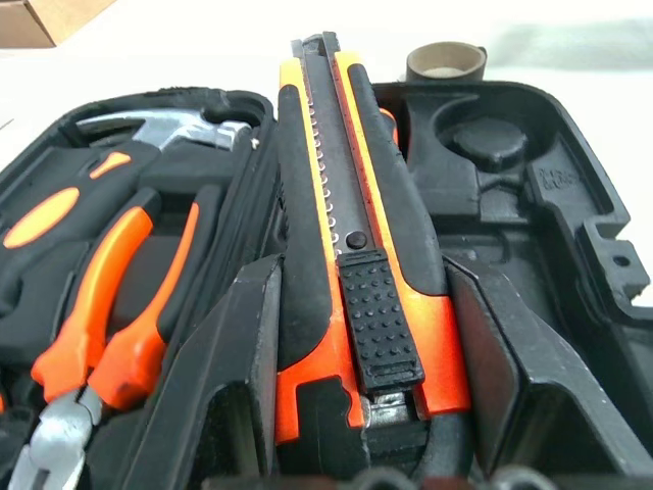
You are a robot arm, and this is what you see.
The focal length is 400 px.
A string stretched from pixel (95, 173) to pixel (53, 322) would measure 84 millimetres.
A string stretched from pixel (506, 342) to pixel (202, 19) would measure 431 millimetres.
A string stretched from pixel (136, 320) to pixel (567, 282) would measure 158 millimetres.
By my estimate, pixel (567, 282) is 148 millimetres from the camera.
